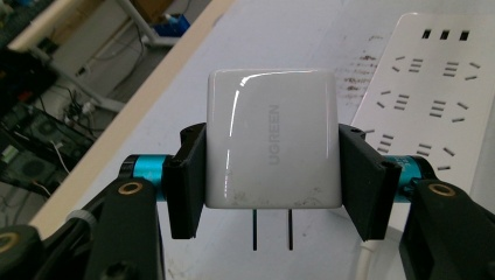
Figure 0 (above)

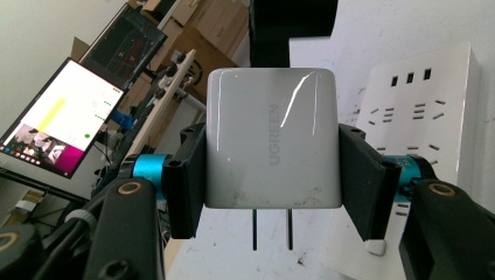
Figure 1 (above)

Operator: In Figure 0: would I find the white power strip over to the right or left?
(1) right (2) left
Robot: (1)
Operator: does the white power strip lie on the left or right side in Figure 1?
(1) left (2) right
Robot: (2)
